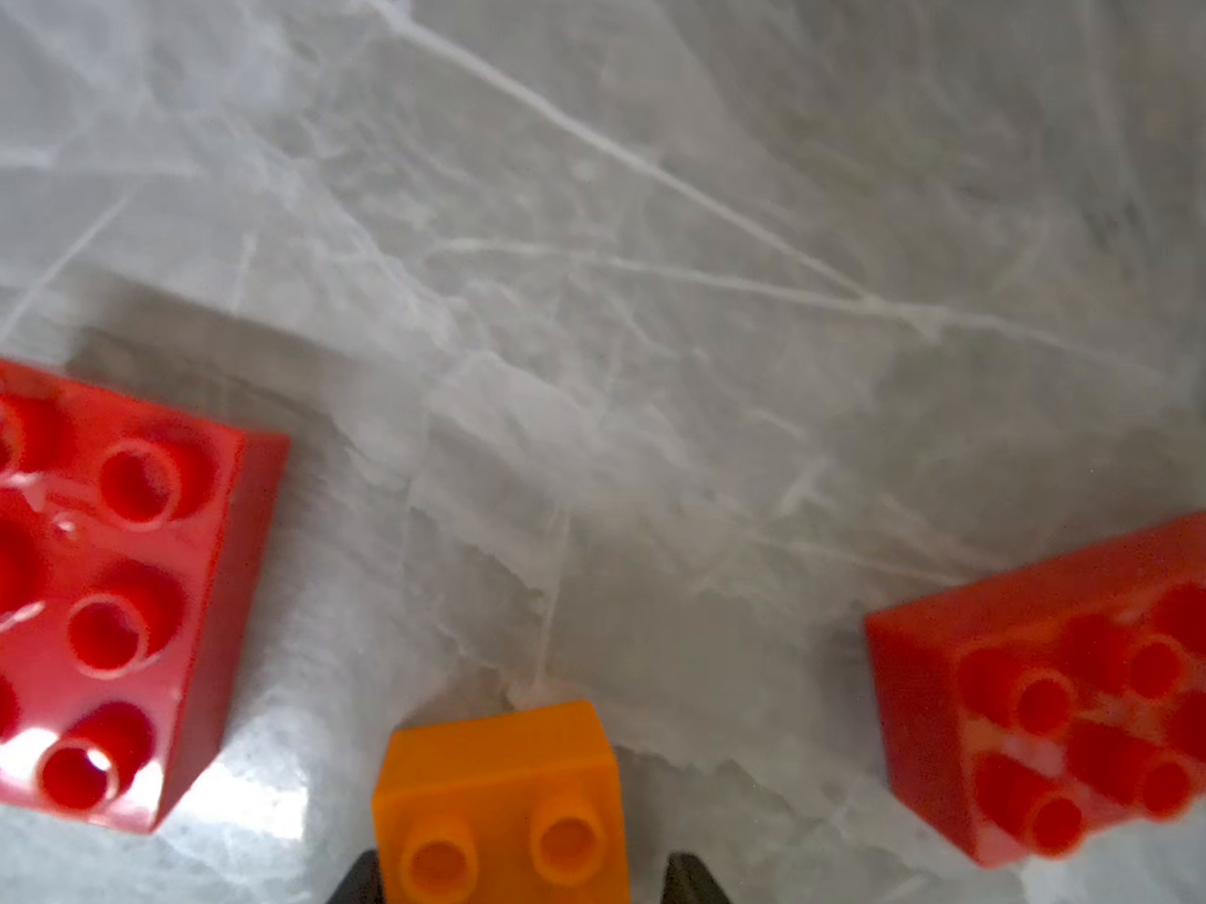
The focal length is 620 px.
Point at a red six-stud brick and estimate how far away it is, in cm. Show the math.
Pixel: (64, 588)
Endpoints: (25, 808), (121, 394)
Apparent size = sqrt((121 - 25)^2 + (808 - 394)^2) = 425 px
True size ≈ 4.7 cm
Distance from the camera = focal length * true size / apparent size = 620 * 4.7 / 425 = 6.9 cm
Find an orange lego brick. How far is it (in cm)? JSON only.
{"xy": [511, 894], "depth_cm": 7.9}
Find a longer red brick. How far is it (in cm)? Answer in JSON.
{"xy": [1136, 696], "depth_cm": 8.1}
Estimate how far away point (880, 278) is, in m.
0.095
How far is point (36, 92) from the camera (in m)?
0.081
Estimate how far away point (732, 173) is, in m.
0.091
